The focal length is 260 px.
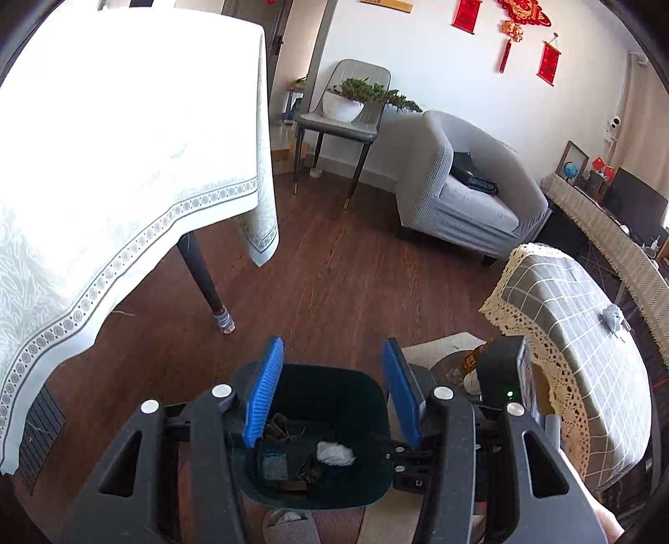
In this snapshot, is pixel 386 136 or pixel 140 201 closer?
pixel 140 201

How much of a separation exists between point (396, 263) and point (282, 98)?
237.0 centimetres

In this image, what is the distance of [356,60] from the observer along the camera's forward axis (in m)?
1.159

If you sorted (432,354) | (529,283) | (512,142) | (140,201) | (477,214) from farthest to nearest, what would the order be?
(512,142) > (477,214) > (432,354) > (529,283) > (140,201)

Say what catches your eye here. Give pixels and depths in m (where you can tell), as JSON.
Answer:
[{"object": "grey armchair", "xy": [464, 196], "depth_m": 0.995}, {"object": "small crumpled wad", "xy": [611, 314]}, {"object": "white patterned cloth", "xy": [105, 188]}]

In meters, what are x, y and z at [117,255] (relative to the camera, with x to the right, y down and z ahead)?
(-0.209, -0.021, 0.184)

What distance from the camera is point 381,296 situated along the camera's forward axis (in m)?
0.941

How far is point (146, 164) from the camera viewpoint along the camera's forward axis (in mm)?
184

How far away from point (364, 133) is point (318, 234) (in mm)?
548

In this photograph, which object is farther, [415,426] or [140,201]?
[140,201]

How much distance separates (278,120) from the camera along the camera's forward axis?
2.469 m

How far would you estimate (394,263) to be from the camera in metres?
1.107

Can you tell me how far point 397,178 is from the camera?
1609mm

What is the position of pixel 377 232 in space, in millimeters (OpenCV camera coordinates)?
(224, -221, 1253)

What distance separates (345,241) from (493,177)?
98.9 centimetres

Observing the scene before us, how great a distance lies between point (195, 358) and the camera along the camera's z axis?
612 mm

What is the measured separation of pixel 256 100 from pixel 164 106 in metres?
0.156

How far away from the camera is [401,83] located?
3.956 ft
